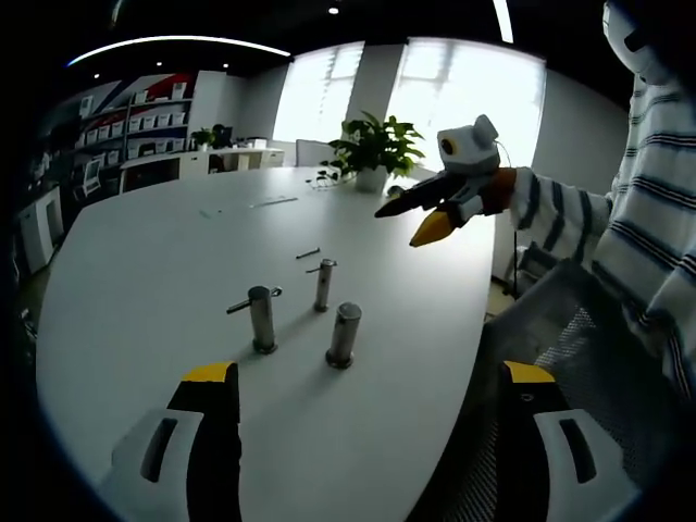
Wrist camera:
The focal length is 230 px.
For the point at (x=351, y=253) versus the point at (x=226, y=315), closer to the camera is the point at (x=226, y=315).
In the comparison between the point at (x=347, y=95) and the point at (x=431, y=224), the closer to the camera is the point at (x=431, y=224).
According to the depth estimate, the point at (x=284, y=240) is 40.3 cm from the camera.
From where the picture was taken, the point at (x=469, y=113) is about 195.1 cm away.
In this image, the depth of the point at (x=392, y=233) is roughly 55.6 cm.
